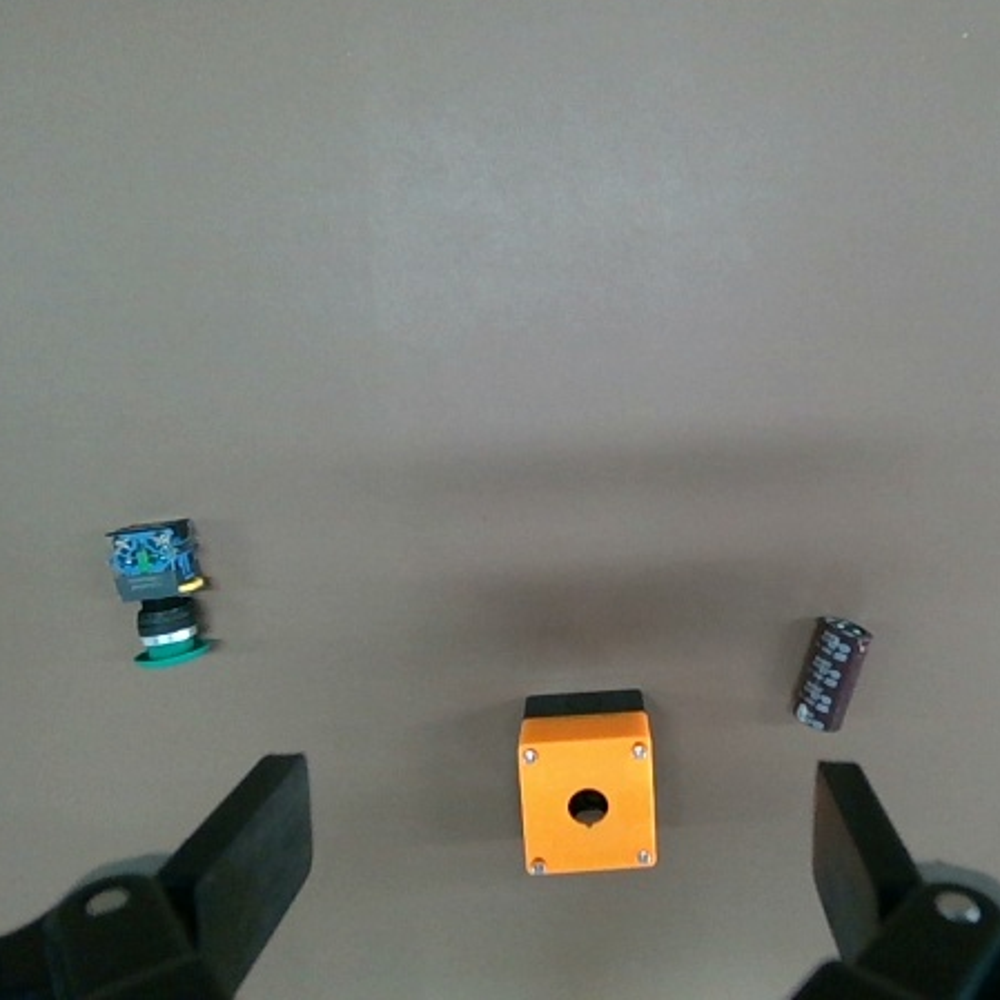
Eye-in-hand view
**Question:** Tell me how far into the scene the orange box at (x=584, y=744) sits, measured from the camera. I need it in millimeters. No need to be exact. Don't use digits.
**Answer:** Four hundred sixty-three millimetres.

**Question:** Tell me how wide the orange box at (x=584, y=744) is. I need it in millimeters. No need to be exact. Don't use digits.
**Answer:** Seventy-two millimetres.

